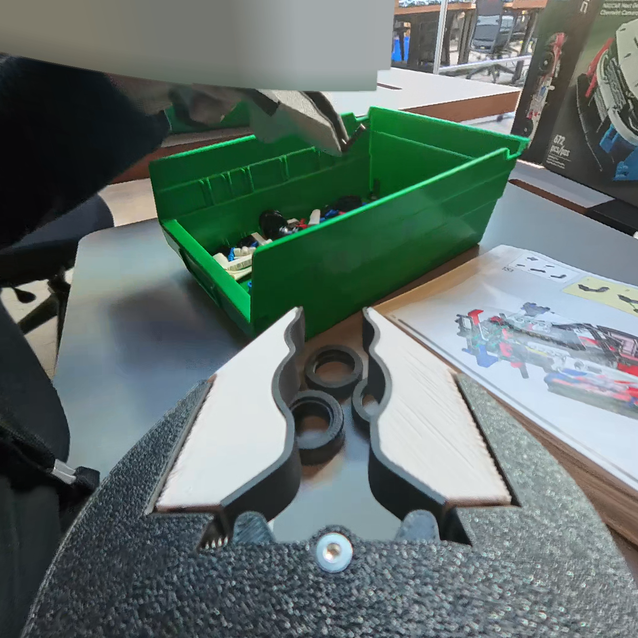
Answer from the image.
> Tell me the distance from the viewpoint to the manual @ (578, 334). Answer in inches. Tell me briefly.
The manual @ (578, 334) sits 8.7 in from the camera.
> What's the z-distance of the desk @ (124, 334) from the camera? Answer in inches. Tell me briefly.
The depth of the desk @ (124, 334) is 11.9 in.
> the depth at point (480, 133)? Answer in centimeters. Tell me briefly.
The camera sees point (480, 133) at a depth of 32.7 cm.
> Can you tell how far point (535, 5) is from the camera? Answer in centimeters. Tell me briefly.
The distance between the lens and point (535, 5) is 157.2 cm.
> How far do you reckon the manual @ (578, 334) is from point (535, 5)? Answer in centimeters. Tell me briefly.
Measured point to point, the manual @ (578, 334) and point (535, 5) are 214.9 cm apart.
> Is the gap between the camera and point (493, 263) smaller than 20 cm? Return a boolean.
False
